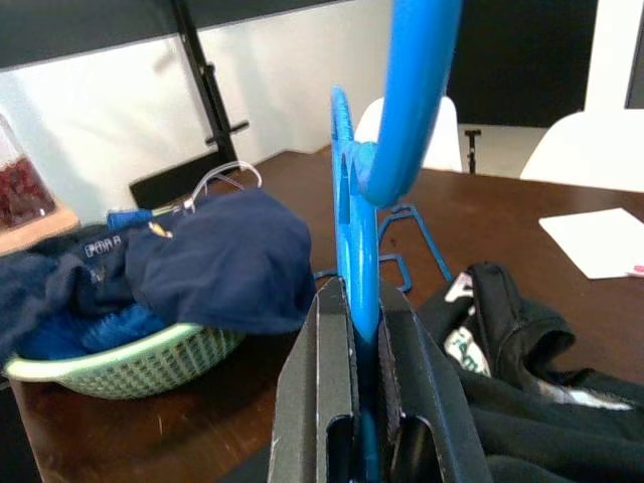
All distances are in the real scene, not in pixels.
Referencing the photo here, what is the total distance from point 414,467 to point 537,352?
25.0cm

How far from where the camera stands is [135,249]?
1.412ft

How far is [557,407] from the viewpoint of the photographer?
24.5 cm

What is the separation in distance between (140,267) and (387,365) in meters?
0.37

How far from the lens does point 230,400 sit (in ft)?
1.14

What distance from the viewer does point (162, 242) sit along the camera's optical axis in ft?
1.39

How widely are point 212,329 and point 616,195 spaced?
0.52 m

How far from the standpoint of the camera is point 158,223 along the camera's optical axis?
519 mm

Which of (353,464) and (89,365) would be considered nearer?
(353,464)

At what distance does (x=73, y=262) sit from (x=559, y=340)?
0.44 metres

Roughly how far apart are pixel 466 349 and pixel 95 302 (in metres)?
0.35

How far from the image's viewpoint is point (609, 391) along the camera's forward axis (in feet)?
0.82

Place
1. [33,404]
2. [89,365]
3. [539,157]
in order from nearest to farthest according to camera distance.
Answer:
[89,365] < [33,404] < [539,157]

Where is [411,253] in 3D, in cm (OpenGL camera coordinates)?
(10.9, -2.4, -50.5)

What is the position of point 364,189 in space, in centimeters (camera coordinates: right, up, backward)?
(0.7, 0.7, -6.5)

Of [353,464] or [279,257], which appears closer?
[353,464]

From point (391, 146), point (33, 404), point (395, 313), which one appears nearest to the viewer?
point (391, 146)

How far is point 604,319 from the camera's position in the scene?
34.0 centimetres

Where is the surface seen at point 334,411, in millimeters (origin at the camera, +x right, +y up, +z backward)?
(2, -28, -65)

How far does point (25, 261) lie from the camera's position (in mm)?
411

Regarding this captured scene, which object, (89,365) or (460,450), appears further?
(89,365)

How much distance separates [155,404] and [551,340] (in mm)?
328

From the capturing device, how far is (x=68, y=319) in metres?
0.38
